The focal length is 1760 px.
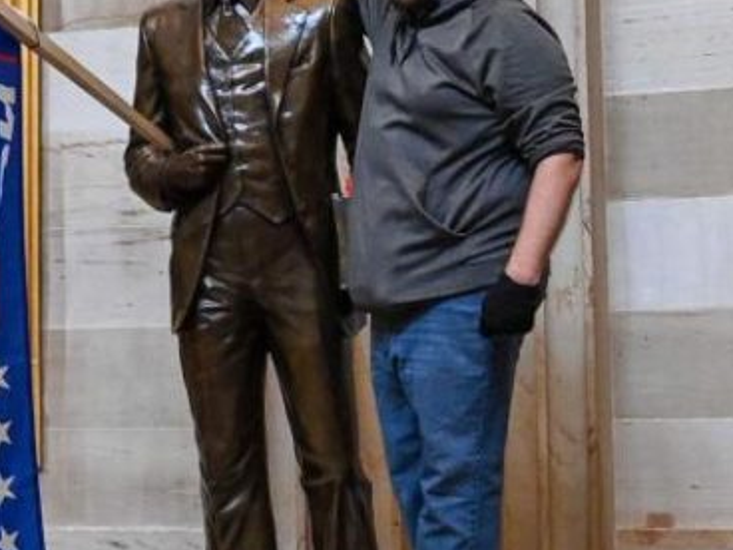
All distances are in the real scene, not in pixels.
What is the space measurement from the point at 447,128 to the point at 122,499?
2.27 metres

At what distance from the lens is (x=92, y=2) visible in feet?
19.1

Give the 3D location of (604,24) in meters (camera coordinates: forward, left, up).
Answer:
(5.40, -0.72, 0.75)

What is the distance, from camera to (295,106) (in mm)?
4017

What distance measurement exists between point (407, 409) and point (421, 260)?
0.36m

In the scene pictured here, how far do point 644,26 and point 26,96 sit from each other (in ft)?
6.53

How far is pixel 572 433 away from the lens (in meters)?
5.08

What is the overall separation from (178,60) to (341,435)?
945mm

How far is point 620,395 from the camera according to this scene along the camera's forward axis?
17.3 feet

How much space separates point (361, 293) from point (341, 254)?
0.77 feet

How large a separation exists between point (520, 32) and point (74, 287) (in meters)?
2.35

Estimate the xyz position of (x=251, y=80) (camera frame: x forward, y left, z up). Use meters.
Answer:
(4.03, 0.26, 0.44)

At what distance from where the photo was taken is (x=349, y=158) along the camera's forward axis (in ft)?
13.7

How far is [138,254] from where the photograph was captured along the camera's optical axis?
5680mm

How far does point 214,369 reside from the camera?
13.0 ft

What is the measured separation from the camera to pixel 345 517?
4006mm

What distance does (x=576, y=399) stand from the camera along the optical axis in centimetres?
508

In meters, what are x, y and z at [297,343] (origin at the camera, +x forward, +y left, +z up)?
(3.97, 0.16, -0.16)
